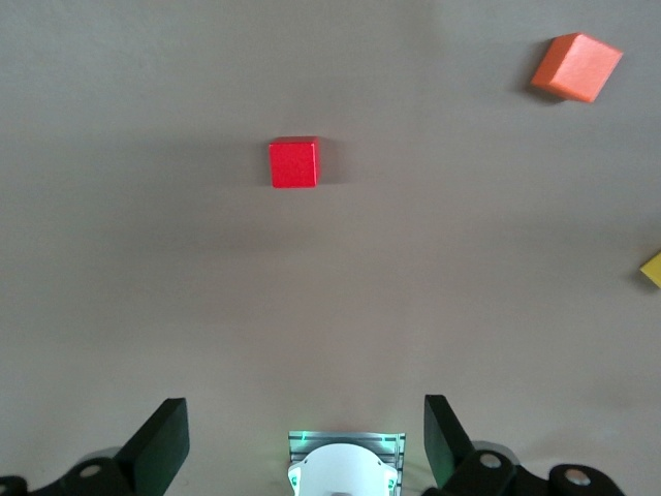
width of the orange cube: 6.3 cm
the small matte red block at [294, 154] - width: 5.2 cm
the small matte red block at [294, 154] z distance from camera: 42.9 cm
the orange cube range from camera: 38.7 cm
